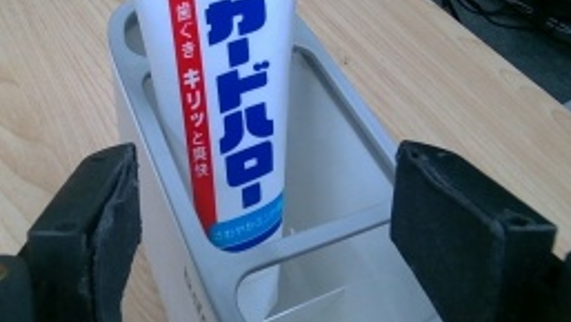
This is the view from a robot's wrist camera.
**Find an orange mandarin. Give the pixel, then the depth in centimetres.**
Not found

